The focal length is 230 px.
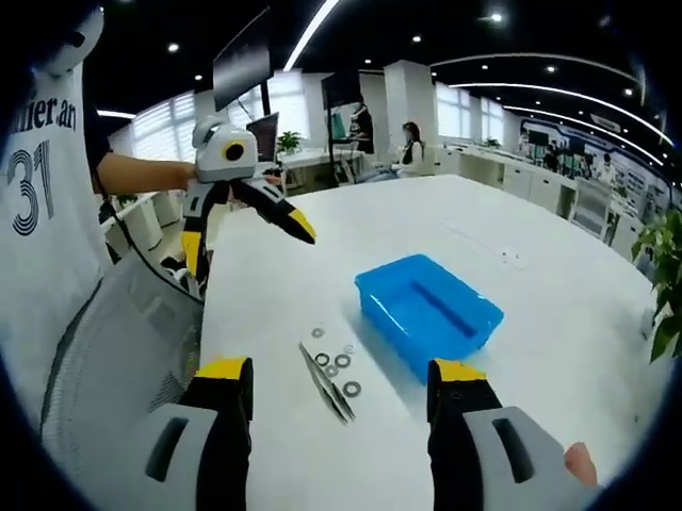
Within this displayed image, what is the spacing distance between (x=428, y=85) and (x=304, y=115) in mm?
2681

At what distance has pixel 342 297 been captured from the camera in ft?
1.133

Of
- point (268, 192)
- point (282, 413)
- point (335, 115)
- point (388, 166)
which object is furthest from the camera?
point (388, 166)

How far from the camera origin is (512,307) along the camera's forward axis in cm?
28.2

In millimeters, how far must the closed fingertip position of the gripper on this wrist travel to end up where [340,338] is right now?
157

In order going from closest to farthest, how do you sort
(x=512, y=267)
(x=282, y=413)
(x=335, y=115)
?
(x=282, y=413)
(x=512, y=267)
(x=335, y=115)

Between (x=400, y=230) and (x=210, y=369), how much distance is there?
494 mm

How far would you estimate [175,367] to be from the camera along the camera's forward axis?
220mm

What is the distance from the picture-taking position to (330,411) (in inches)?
7.59

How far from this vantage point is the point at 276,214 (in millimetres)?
265

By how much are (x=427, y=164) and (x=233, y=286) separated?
161.11 inches

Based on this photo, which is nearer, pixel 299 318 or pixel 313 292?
pixel 299 318

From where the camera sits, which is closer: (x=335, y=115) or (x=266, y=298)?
(x=266, y=298)

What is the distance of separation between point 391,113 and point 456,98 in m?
2.148

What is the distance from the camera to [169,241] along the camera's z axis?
2.595 m

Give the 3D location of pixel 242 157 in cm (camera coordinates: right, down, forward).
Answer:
(-11.2, -11.5, 21.3)

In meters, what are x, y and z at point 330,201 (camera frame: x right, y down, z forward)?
(-0.044, -0.203, 0.759)

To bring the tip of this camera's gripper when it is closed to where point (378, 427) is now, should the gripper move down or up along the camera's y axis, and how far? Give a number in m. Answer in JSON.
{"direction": "down", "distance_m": 0.100}

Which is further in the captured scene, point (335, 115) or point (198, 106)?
point (198, 106)

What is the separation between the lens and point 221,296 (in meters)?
0.359

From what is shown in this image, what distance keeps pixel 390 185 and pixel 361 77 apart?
451.9 centimetres

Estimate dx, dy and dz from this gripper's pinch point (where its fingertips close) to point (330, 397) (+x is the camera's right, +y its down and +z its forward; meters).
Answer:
(-0.017, 0.083, 0.081)

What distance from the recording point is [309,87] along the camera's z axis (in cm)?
348.3

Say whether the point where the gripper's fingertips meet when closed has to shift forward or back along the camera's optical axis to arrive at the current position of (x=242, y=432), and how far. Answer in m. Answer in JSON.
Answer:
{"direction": "back", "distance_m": 0.038}

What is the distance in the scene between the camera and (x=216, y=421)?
2.86 inches

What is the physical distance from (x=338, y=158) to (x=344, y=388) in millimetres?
2387

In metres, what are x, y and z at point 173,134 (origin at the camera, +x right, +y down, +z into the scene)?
(-3.345, -2.477, 2.945)
